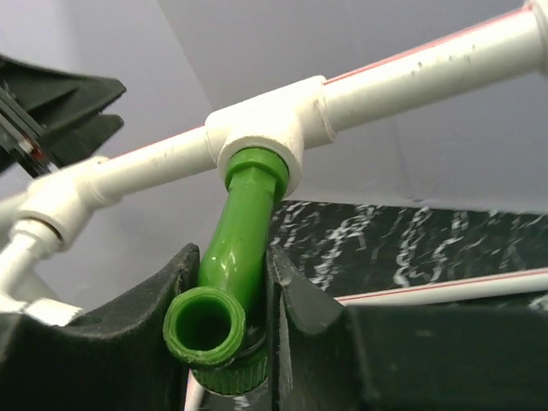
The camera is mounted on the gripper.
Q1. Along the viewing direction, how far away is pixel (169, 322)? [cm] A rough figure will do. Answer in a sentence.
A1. Along the camera's viewing axis, pixel (169, 322) is 8 centimetres out.

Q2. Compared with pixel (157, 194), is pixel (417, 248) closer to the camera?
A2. Yes

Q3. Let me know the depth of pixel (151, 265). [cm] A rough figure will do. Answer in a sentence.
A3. Relative to the camera, pixel (151, 265) sits at a depth of 74 centimetres.

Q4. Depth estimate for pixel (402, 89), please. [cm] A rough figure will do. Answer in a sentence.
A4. The camera sees pixel (402, 89) at a depth of 16 centimetres.

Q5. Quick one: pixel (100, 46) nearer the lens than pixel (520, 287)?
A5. No

